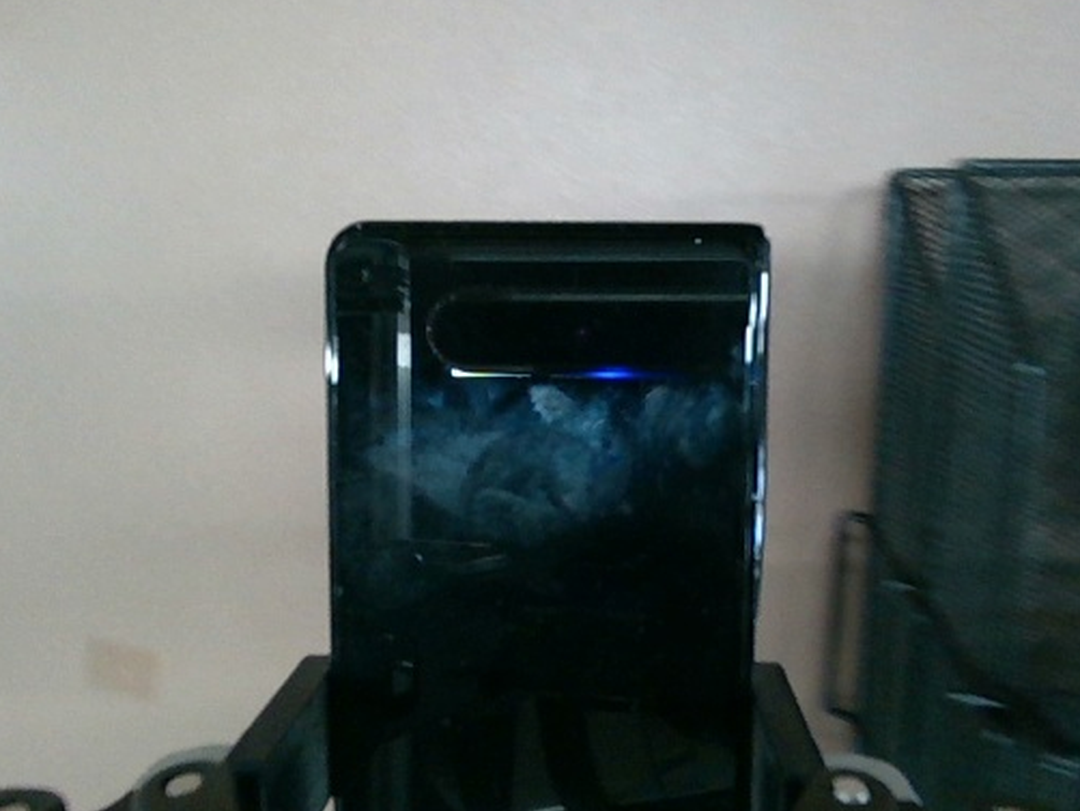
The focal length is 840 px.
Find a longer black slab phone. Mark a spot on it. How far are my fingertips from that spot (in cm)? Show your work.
Where the fingertips would meet: pixel (548, 691), depth ≈ 16.4 cm
Longer black slab phone: pixel (547, 386), depth ≈ 13.4 cm
Ahead = object depth - fingertip depth = 13.4 - 16.4 = -3.0 cm
Right of the fingertips ≈ 0.2 cm
Down from the fingertips ≈ -6.0 cm
Distance = √(ahead² + right² + down²) = √((-3.0)² + 0.2² + (-6.0)²) = 6.7 cm
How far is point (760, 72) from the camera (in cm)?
30.4
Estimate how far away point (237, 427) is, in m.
0.333
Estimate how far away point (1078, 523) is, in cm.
33.5
